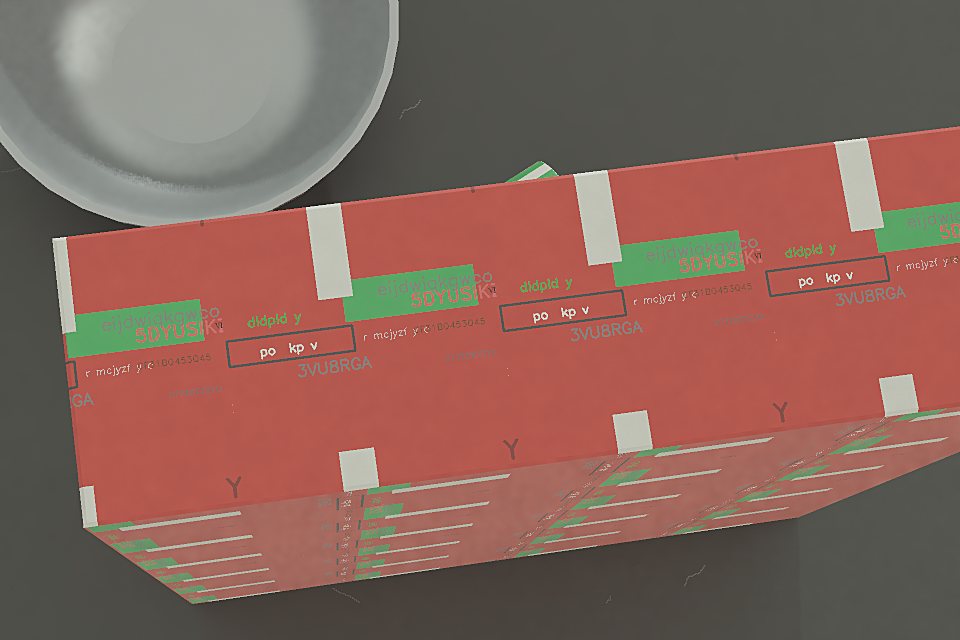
The camera sees the box near (514, 364) at a depth of 374 mm.
The estimated depth of the point at (787, 379) from the camera is 378 mm.
The point at (203, 356) has a depth from the camera of 370 mm.
The point at (302, 60) sits 669 mm from the camera.
